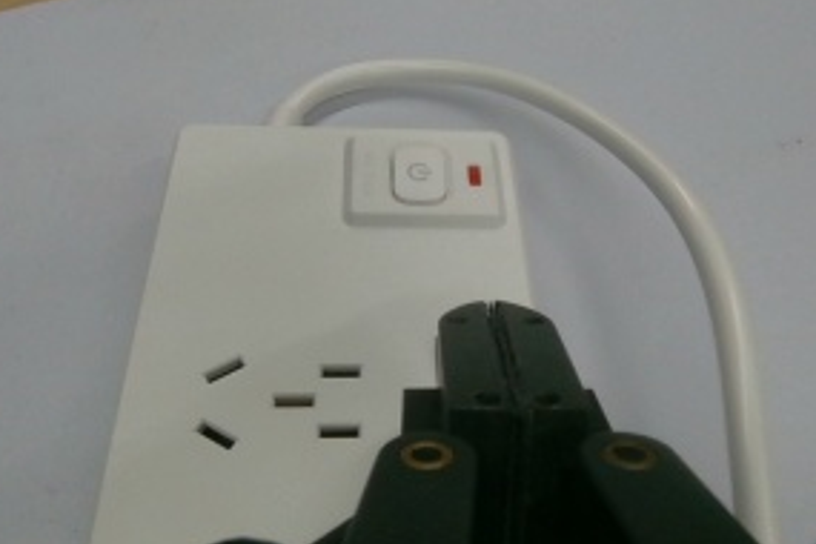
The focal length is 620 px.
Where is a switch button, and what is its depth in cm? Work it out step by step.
Pixel: (419, 158)
Edges: (393, 174), (445, 174)
Size in pixels = 445 - 393 = 52 px
Physical size ≈ 1.3 cm
Distance from the camera = focal length · physical size / size in pixels = 620 · 1.3 / 52 = 15.5 cm
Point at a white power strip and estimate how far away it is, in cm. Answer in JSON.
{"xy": [339, 230], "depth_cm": 14.5}
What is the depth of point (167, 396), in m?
0.122
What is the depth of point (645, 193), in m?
0.192
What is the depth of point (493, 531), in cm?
8.1
